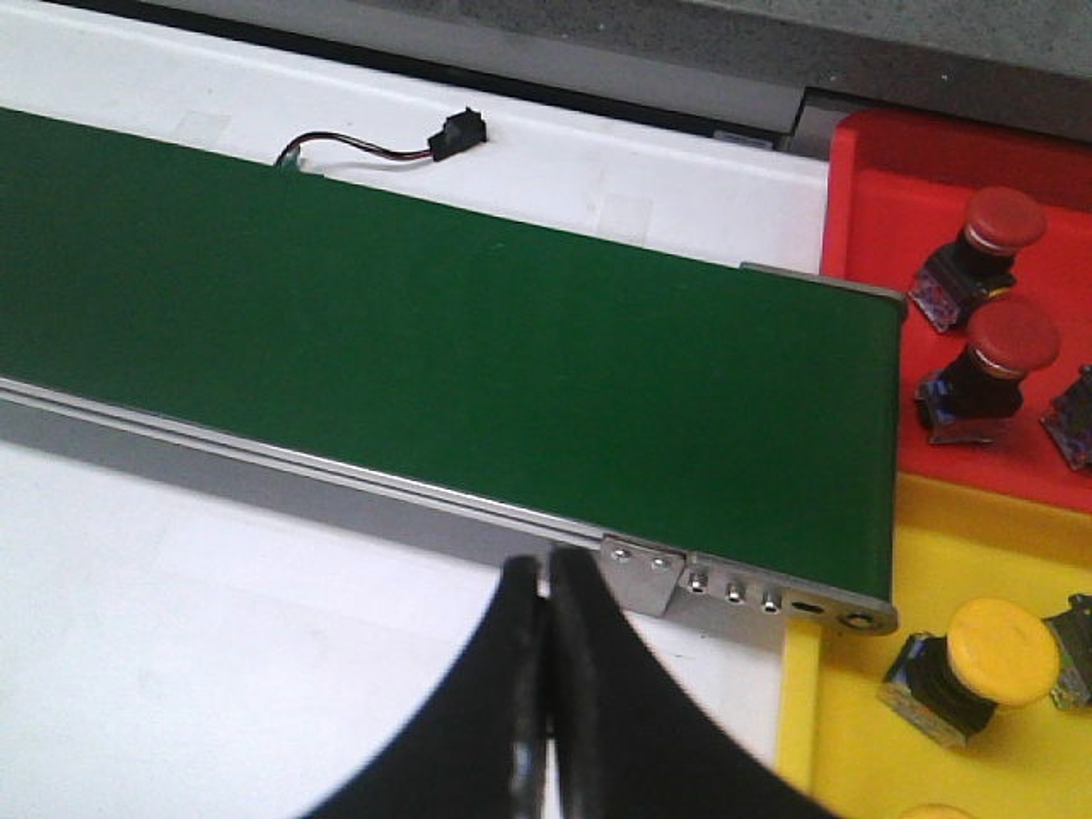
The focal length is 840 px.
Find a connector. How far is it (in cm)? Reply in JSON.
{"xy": [464, 128], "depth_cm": 53.9}
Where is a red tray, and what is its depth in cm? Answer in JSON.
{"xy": [905, 169], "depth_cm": 53.0}
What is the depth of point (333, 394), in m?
0.35
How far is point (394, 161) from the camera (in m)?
0.54
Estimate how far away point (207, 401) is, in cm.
35.1
